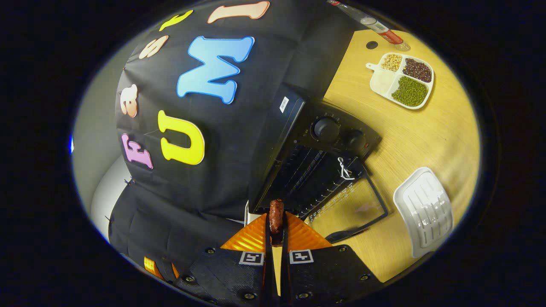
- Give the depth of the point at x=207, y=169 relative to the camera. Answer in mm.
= 692
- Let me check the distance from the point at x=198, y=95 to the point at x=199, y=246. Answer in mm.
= 1331
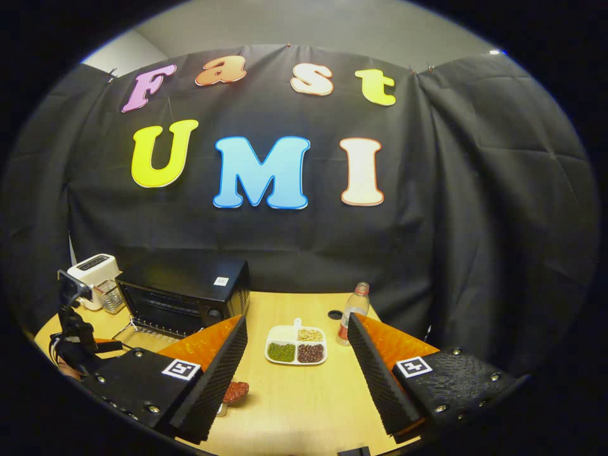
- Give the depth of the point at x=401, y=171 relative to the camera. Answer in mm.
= 676
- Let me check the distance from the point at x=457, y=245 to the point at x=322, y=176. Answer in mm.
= 581
